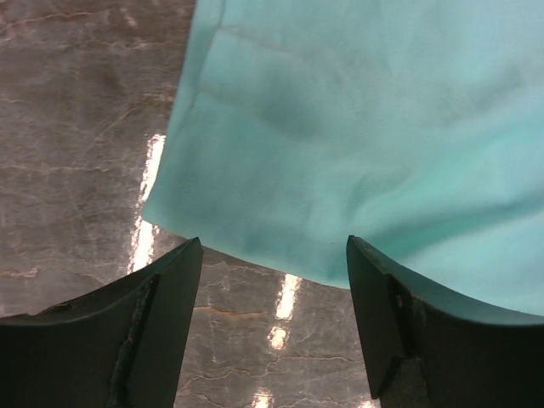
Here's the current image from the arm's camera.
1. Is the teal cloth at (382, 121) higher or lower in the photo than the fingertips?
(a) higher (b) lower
a
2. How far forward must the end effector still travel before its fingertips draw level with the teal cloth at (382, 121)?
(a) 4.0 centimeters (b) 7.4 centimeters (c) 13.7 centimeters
b
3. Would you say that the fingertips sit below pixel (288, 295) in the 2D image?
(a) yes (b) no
b
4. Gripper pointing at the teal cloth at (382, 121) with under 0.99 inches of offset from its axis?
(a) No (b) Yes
a
